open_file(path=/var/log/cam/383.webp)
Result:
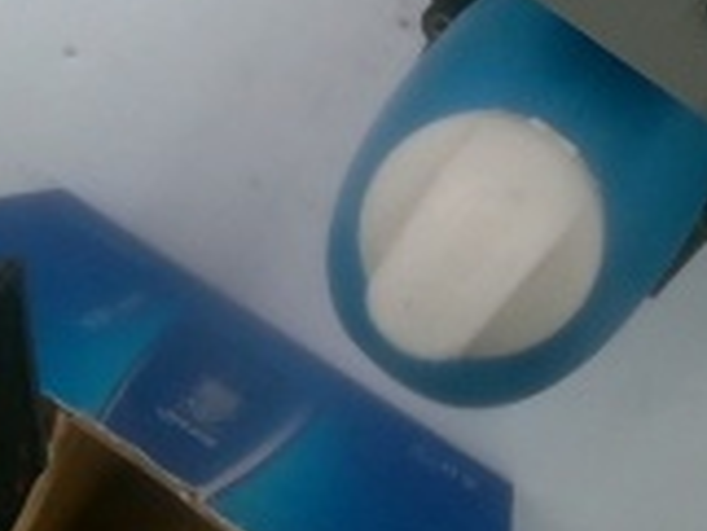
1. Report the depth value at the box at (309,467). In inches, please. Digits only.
13
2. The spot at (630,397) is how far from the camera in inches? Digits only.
16
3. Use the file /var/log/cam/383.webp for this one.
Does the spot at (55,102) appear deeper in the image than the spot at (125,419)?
yes
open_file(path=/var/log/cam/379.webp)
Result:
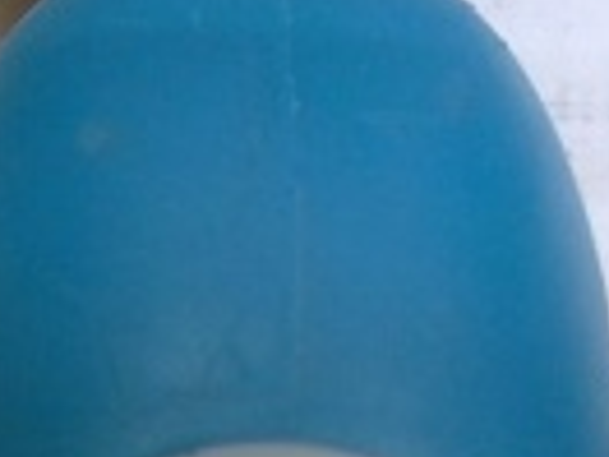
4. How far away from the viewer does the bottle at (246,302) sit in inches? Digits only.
3
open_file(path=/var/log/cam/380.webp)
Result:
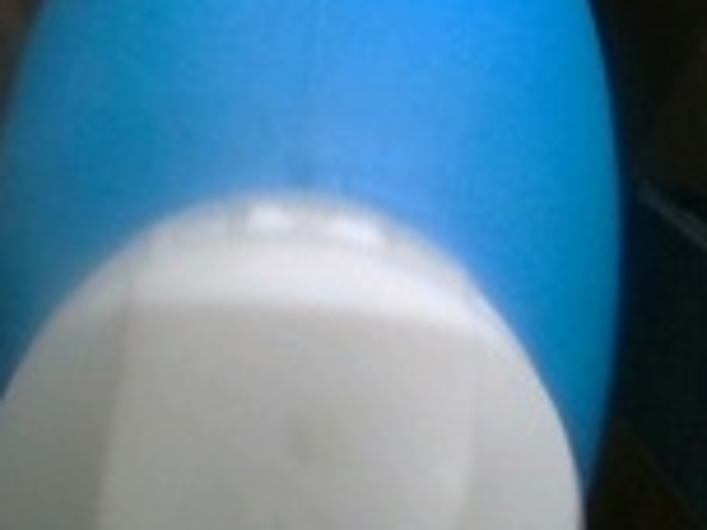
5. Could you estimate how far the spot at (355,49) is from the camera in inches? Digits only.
3
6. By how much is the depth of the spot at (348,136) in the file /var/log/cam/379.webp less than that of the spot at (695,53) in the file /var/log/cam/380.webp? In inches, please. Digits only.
2
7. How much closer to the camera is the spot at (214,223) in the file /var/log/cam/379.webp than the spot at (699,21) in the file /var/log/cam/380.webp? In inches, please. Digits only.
2
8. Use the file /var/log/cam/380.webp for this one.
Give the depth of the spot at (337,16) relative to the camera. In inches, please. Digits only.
3
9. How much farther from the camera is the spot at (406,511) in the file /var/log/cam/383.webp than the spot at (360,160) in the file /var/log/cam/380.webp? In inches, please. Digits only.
11
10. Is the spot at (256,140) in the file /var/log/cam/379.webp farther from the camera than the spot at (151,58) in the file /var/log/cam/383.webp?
no
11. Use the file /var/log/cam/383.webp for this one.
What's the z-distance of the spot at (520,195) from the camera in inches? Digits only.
5
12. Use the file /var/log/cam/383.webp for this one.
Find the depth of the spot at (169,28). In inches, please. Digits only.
16
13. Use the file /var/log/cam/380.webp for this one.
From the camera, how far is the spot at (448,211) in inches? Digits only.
3
